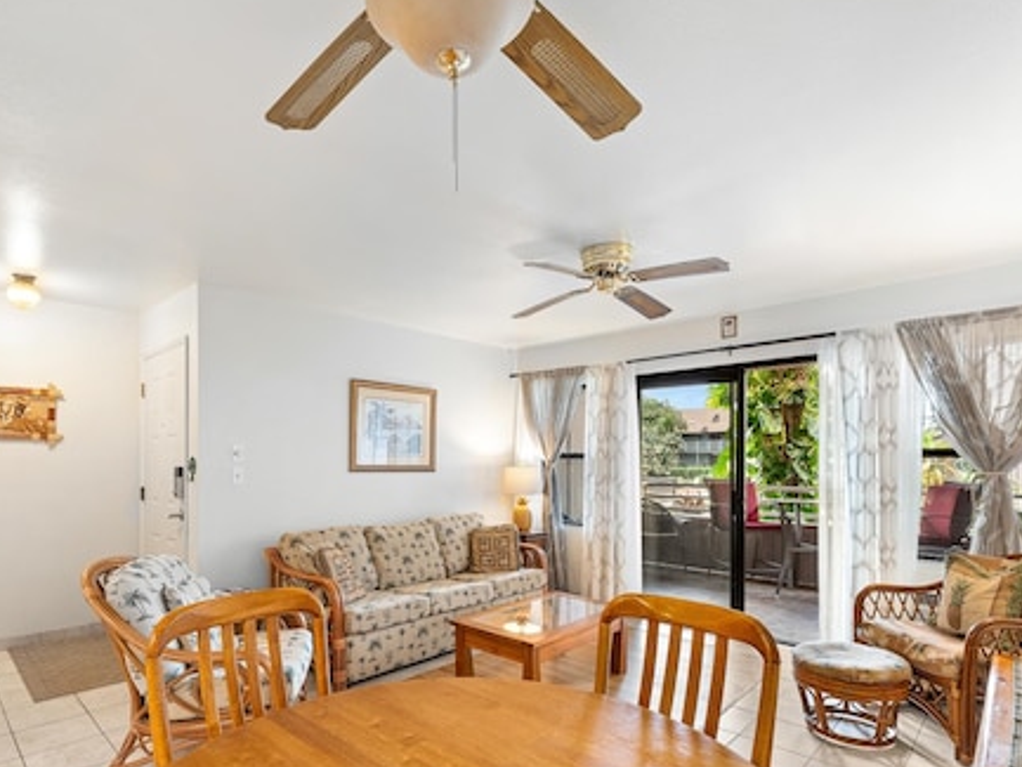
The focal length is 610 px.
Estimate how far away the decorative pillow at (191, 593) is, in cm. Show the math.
Opposite edges: (163, 600), (210, 584)
True span: about 23.3 cm
Span in the image = sqrt((210 - 163)^2 + (600 - 584)^2) = 50 px
Depth = focal length * true span / span in the image = 610 * 23.3 / 50 = 284.3 cm
